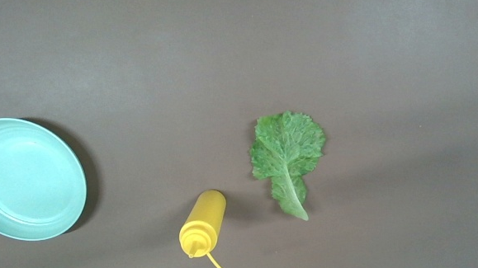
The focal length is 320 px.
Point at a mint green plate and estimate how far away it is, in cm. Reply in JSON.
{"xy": [40, 180], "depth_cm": 51.3}
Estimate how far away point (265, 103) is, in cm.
49.4
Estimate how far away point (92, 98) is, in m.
0.49
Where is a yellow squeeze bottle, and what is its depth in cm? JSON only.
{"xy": [200, 231], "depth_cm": 38.9}
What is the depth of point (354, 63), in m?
0.48
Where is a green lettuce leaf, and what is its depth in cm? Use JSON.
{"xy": [288, 144], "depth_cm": 49.1}
